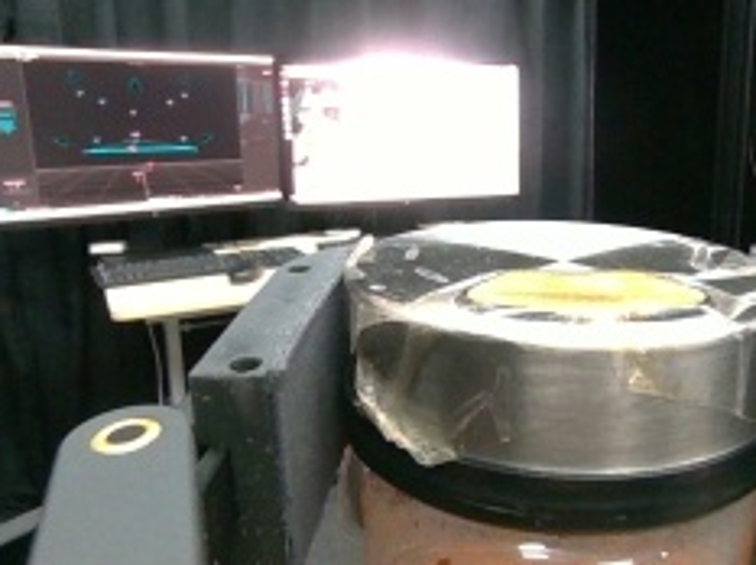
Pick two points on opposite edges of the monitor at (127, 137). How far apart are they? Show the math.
Actual size ≈ 37.6 cm
Edge pixels: (123, 54), (132, 216)
Size in pixels = √((132 − 123)² + (216 − 54)²) = 162 px
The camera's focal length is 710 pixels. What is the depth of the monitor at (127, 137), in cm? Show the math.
Depth = focal length × actual size ÷ size in pixels = 710 × 37.6 ÷ 162 = 164.8 cm
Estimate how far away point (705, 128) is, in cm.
150.9
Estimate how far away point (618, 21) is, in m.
1.437
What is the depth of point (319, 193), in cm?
192.8
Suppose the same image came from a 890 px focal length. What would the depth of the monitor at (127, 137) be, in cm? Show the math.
Depth = focal length × actual size ÷ size in pixels = 890 × 37.6 ÷ 162 = 206.6 cm
